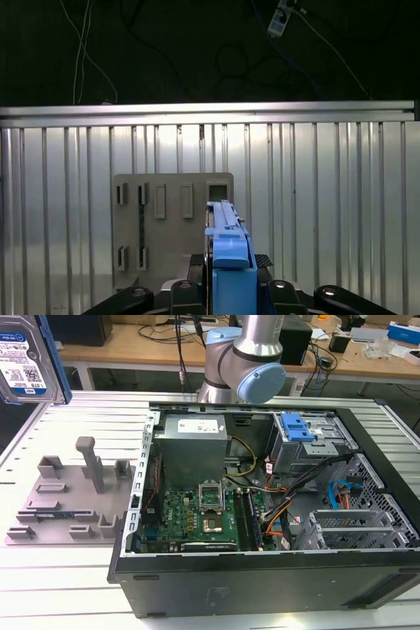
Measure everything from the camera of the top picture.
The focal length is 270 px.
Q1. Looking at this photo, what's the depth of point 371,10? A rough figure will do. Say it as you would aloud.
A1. one hundred twenty-nine centimetres

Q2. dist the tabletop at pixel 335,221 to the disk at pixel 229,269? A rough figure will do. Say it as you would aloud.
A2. forty-one centimetres

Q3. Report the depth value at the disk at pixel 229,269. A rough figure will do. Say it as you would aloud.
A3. twelve centimetres

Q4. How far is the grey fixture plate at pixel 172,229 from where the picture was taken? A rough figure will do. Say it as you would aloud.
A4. forty-seven centimetres

